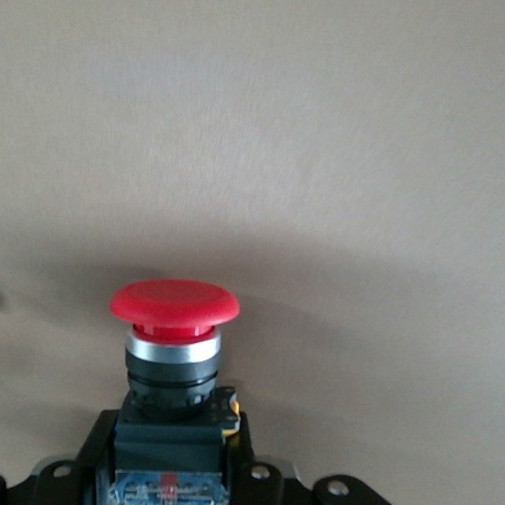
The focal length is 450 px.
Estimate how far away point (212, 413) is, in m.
0.140
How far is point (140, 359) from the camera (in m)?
0.135
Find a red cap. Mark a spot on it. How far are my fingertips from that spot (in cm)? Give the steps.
Where the fingertips would meet: at (175, 438), depth ≈ 16.4 cm
Red cap: at (168, 310), depth ≈ 13.2 cm
Forward = object depth - fingertip depth = 13.2 - 16.4 = -3.2 cm
Right of the fingertips ≈ 0.0 cm
Down from the fingertips ≈ -5.0 cm
Straight-line distance = sqrt(forward^2 + right^2 + down^2) = sqrt((-3.2)^2 + 0.0^2 + (-5.0)^2) = 5.9 cm
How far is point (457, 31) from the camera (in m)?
0.147
